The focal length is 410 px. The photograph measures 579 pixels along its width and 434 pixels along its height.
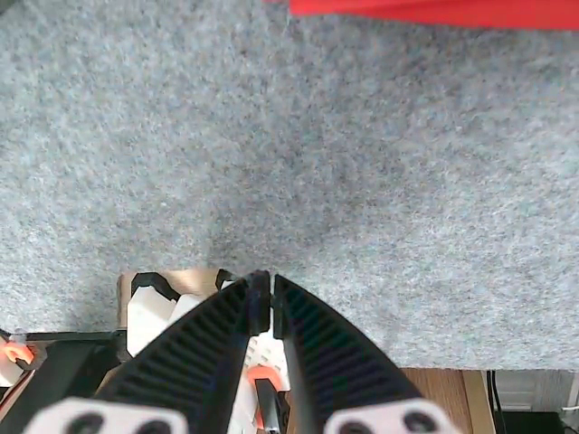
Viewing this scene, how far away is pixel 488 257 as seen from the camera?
19.1 cm

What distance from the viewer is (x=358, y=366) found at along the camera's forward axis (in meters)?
0.092

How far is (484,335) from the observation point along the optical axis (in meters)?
0.222

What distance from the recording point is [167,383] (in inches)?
3.33

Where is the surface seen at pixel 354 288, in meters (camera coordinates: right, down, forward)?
(0.030, 0.038, 0.216)

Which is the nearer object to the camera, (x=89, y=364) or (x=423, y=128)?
(x=423, y=128)

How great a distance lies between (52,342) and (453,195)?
290 mm

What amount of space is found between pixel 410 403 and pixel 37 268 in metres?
0.248

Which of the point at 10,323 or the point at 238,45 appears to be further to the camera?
the point at 10,323

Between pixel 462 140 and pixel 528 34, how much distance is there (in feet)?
0.134

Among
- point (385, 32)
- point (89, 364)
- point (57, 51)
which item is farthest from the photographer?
point (89, 364)

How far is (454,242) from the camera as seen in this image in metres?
0.188

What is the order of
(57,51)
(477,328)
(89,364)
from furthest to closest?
(89,364) → (477,328) → (57,51)

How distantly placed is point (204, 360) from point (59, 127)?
0.144 m

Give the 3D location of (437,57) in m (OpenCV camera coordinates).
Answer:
(0.048, -0.056, 0.142)

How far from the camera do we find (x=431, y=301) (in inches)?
8.38

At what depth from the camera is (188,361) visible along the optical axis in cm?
9.2

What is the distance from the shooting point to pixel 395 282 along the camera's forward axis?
0.209m

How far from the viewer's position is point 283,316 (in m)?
0.116

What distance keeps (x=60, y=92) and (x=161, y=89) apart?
0.046 metres

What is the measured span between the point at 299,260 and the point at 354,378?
12.2 cm

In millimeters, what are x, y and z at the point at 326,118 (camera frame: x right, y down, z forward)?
(11, -39, 162)

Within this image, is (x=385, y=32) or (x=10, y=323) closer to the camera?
(x=385, y=32)
